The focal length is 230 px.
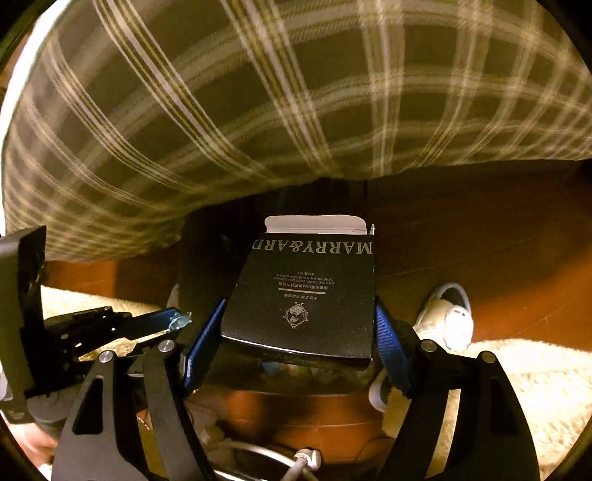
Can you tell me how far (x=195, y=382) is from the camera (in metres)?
0.067

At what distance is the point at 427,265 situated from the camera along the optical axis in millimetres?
348

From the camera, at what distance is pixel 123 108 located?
61 mm

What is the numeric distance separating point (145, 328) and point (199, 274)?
0.098 m

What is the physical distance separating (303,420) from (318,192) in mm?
409

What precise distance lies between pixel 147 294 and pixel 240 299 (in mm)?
546

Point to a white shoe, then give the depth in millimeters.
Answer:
[448, 322], 265 millimeters

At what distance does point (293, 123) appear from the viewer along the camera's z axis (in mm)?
90

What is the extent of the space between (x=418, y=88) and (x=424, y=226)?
1.157 ft

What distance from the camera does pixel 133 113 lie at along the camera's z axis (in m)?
0.065

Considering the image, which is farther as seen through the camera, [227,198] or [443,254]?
[443,254]

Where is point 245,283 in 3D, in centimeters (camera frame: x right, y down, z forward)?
(-2.6, 2.1, 11.5)

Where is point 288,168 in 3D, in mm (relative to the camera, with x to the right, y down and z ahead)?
(-4, -45, 131)

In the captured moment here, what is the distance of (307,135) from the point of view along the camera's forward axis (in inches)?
3.92

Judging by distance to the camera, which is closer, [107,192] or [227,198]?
[107,192]

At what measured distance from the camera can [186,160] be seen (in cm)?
10.1

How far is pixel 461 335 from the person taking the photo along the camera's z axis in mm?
244

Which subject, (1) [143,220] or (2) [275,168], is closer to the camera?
(2) [275,168]
